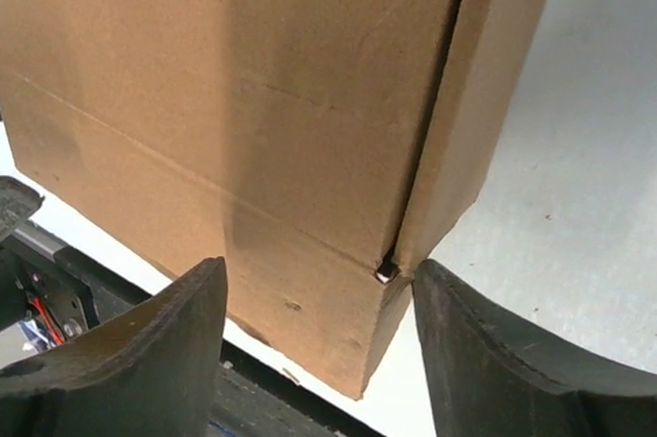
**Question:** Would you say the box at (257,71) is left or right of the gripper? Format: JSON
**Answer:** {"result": "left"}

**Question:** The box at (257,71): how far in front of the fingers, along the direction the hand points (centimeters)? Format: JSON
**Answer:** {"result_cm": 2.2}

